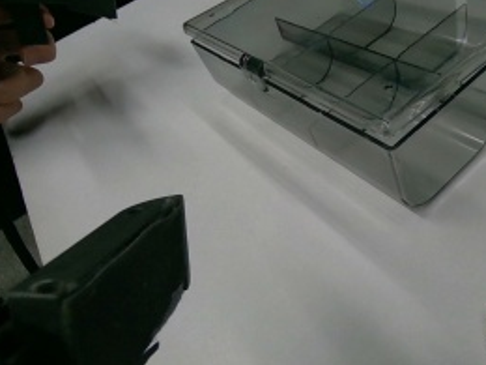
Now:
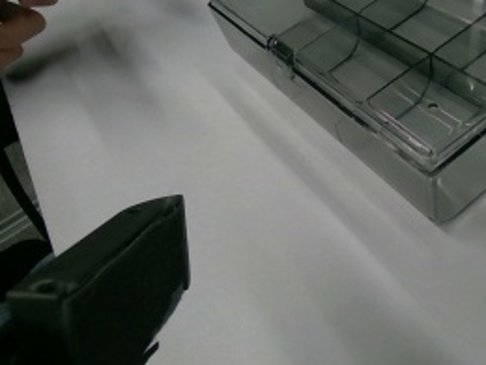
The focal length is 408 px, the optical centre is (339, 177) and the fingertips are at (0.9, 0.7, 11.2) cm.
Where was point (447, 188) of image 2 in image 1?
[415, 168]
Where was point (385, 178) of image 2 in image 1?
[360, 173]
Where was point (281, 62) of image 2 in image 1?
[254, 76]
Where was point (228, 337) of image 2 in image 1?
[216, 338]
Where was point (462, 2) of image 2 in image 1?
[425, 20]
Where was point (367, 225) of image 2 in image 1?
[346, 219]
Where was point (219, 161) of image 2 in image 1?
[206, 182]
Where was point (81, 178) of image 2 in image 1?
[75, 212]
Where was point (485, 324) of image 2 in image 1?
[465, 296]
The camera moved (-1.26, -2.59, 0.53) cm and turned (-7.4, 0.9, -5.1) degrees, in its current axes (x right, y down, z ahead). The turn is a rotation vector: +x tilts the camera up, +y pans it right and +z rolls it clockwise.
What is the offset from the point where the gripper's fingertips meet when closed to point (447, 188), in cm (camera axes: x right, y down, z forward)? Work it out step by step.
In image 1: (415, 168)
Lens distortion: small
Corrected for the turn = (415, 168) rotated by (7.4, -0.9, 5.1) degrees = (412, 122)
Disparity in y = 122 - 188 = -66 px
Pixels from centre = 122 - 177 = -55 px
Depth = (focal length * move down - pixels from centre * move ahead) / disparity = (408 * (-2.59) - (-55) * 0.53) / (-66) = (-1056.72 - (-29.15)) / (-66) = -1027.57 / (-66) = 15.6 cm
Right of the camera = (x - centre x) * depth / focal length = (447 - 339) * 15.6 / 408 = 4.1 cm
Down from the camera = (y - centre y) * depth / focal length = (188 - 177) * 15.6 / 408 = 0.4 cm
Offset = (right, down, depth) - fingertips = (4.1, 0.4, 15.6) - (0.9, 0.7, 11.2) = (3.2, -0.3, 4.4) cm
Would closing now pinch that exact spot? no
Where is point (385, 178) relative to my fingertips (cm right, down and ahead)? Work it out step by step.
In image 1: (360, 173)
Lens distortion: small
Corrected for the turn = (360, 173) rotated by (7.4, -0.9, 5.1) degrees = (356, 122)
Disparity in y = 122 - 178 = -56 px
Pixels from centre = 122 - 177 = -55 px
Depth = (focal length * move down - pixels from centre * move ahead) / disparity = (408 * (-2.59) - (-55) * 0.53) / (-56) = (-1056.72 - (-29.15)) / (-56) = -1027.57 / (-56) = 18.3 cm
Right of the camera = (x - centre x) * depth / focal length = (385 - 339) * 18.3 / 408 = 2.1 cm
Down from the camera = (y - centre y) * depth / focal length = (178 - 177) * 18.3 / 408 = 0.0 cm
Offset = (right, down, depth) - fingertips = (2.1, 0.0, 18.3) - (0.9, 0.7, 11.2) = (1.2, -0.7, 7.1) cm
Would closing now pinch that exact spot? no
